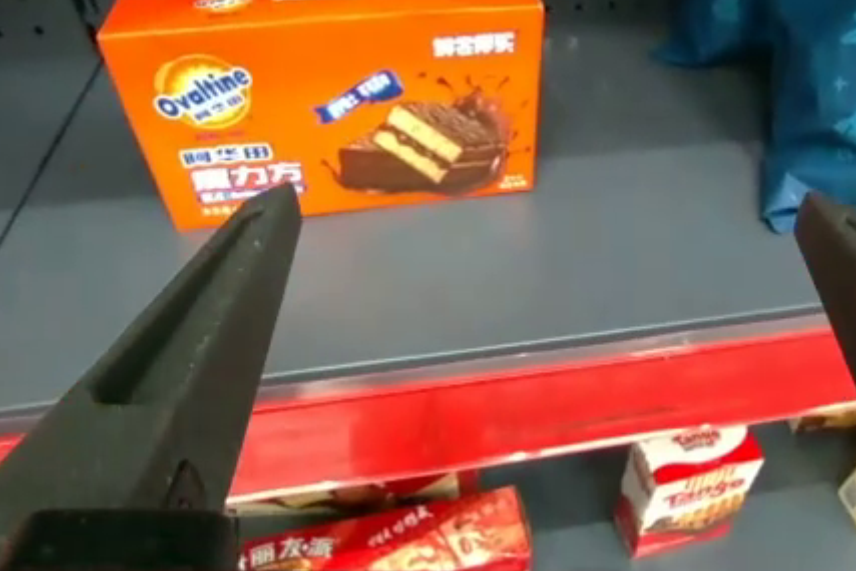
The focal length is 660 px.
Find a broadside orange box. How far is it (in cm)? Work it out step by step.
Pixel: (351, 91)
Edge pixels: (127, 112), (537, 89)
Size in the image = √((537 - 127)² + (112 - 89)²) = 411 px
True size ≈ 17.9 cm
Distance from the camera = focal length · true size / size in the image = 660 · 17.9 / 411 = 28.7 cm
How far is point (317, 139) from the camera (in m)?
0.30
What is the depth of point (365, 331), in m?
0.28
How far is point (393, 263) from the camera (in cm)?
31.1
